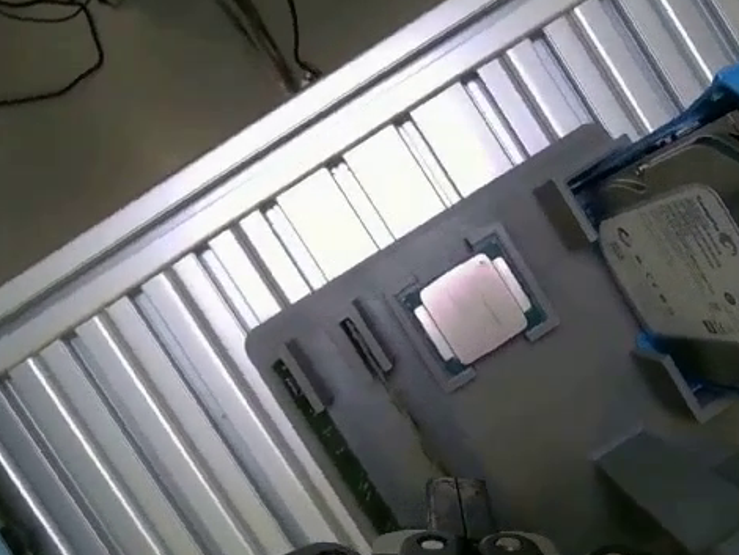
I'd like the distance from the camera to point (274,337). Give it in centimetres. Around 30.7 centimeters.
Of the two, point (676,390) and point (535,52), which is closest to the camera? Looks like point (676,390).
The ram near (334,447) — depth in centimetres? Somewhere near 28.3 centimeters.
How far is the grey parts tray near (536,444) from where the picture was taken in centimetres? I'd estimate 29.6 centimeters.
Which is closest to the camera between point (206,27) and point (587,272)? Point (587,272) sits closer.
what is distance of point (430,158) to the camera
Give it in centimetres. Approximately 31.3 centimeters.
